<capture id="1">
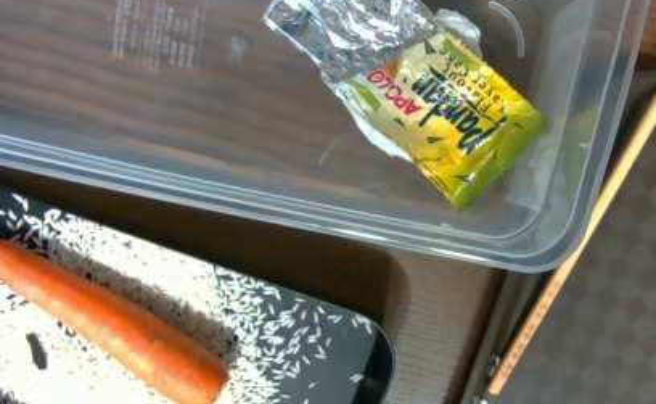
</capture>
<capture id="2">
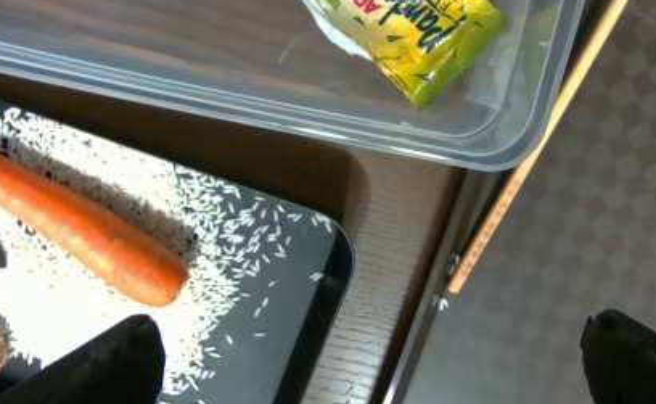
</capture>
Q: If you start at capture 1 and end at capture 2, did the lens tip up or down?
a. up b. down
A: b
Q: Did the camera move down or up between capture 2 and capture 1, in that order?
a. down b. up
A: b
